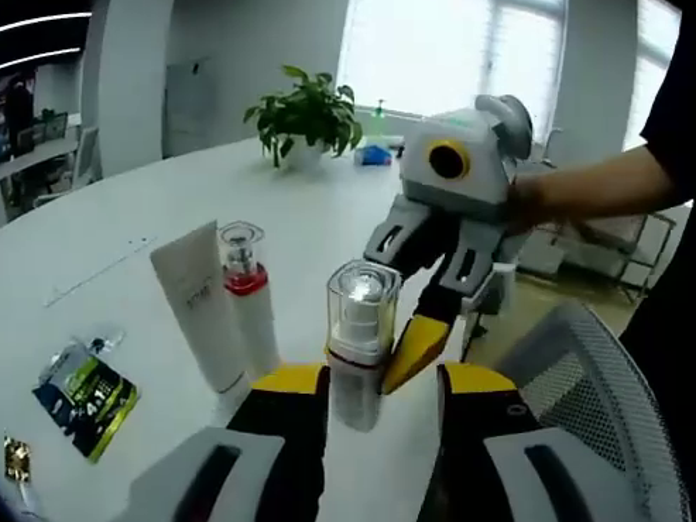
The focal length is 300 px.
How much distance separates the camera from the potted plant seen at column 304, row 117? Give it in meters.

~0.839 m

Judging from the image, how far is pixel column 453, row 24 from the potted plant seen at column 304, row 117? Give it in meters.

~1.805 m

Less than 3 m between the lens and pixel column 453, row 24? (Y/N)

Y

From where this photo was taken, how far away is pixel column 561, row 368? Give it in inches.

~7.6 in

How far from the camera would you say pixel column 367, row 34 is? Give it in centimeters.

~192.1 cm

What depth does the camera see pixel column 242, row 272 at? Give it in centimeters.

~23.7 cm

